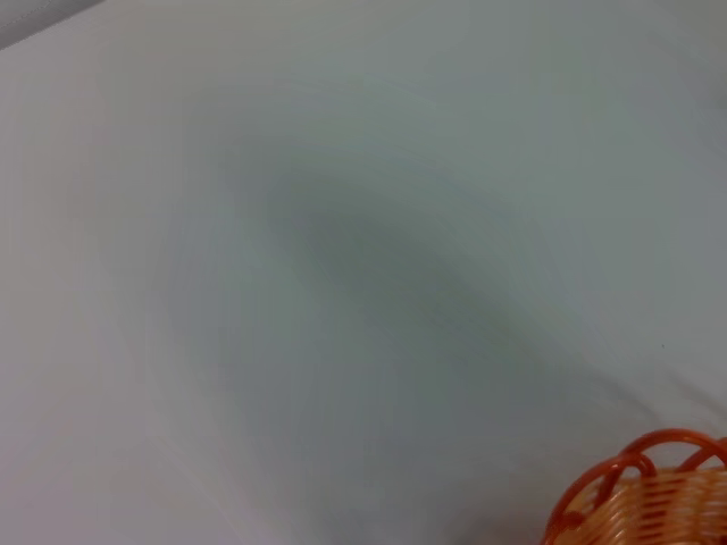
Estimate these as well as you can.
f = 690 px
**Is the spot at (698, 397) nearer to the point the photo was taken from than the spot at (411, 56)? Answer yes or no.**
yes

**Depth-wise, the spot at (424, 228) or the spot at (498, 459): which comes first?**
the spot at (498, 459)

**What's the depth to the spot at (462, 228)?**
about 11.9 inches

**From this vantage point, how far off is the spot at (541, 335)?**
about 11.0 inches

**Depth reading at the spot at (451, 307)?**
about 11.1 inches

